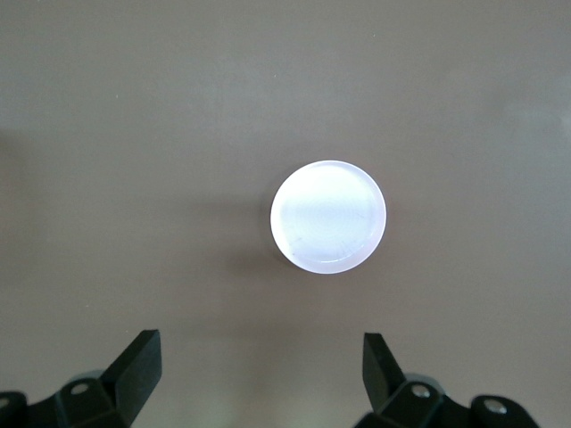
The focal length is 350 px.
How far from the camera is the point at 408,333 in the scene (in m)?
0.614

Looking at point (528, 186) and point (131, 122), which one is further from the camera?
point (528, 186)

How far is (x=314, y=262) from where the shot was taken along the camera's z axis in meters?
0.572

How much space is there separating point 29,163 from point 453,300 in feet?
2.421

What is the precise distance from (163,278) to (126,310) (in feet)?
0.291

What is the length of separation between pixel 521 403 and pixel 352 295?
397 millimetres

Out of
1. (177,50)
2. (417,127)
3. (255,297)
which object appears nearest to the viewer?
(177,50)

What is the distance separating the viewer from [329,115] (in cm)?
54.0

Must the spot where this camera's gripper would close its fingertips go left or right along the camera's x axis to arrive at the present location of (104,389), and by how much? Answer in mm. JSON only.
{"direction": "left", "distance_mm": 49}

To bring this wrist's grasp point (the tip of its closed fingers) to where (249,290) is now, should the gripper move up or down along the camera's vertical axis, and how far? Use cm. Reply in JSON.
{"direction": "down", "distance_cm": 6.7}

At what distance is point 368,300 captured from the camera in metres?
0.600

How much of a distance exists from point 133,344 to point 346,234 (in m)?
0.462

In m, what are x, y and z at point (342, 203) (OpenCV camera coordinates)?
(0.088, -0.019, 0.559)

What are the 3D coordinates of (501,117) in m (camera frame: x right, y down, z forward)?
(0.344, -0.158, 0.550)

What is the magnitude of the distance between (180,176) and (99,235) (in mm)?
168

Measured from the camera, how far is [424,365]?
0.627 metres

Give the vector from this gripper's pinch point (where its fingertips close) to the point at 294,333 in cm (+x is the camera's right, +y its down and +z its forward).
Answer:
(2.3, 14.9, 44.2)

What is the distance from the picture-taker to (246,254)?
1.891 feet

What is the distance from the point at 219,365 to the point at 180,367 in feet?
0.223

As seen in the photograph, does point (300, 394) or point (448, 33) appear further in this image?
point (300, 394)

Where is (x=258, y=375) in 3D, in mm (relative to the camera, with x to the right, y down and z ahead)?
(-53, 288, 618)

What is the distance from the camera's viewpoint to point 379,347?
131 millimetres

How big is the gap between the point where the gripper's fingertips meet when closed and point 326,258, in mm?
419

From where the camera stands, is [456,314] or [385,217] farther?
[456,314]

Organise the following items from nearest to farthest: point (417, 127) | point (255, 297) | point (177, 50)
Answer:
point (177, 50) → point (417, 127) → point (255, 297)

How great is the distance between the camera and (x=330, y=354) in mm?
616

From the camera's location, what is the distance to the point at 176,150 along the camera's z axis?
0.541 metres
